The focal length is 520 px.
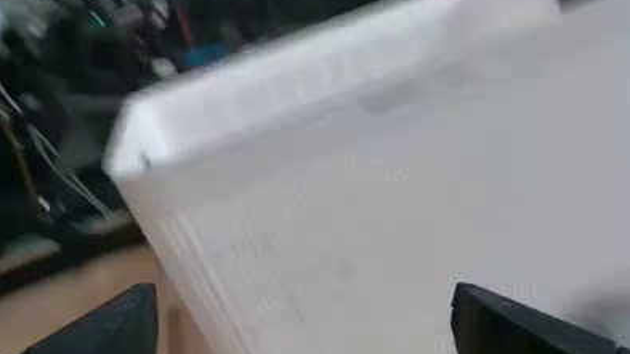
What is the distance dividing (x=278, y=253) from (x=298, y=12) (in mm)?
3269

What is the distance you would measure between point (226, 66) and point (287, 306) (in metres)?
0.298

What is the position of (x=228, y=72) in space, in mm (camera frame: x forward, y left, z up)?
(491, 83, 98)

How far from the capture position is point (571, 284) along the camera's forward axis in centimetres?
30.6

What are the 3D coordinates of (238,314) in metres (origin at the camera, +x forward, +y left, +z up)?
(0.247, 0.038, -0.067)

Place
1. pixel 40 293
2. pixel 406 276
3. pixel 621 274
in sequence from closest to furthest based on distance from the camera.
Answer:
pixel 406 276 → pixel 621 274 → pixel 40 293

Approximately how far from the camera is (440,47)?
0.545 metres

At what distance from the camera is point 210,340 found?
255 mm

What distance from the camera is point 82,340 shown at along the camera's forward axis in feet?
0.239

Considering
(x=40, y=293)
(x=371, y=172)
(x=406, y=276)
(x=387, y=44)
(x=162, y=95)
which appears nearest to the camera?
(x=371, y=172)

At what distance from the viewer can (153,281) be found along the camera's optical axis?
24.18 inches

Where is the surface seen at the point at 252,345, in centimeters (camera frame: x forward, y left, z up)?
(25.5, 3.2, -8.5)

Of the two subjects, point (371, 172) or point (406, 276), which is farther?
point (406, 276)

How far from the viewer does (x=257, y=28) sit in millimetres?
1609

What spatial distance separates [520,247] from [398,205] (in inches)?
3.16

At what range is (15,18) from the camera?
3.057m

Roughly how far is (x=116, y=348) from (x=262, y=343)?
18.9 centimetres

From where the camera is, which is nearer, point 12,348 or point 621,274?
point 621,274

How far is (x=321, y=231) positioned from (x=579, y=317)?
180mm

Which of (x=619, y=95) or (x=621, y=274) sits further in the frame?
(x=621, y=274)

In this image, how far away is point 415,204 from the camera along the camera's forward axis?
255 millimetres

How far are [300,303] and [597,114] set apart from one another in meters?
0.174

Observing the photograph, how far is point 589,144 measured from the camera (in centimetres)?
27.7
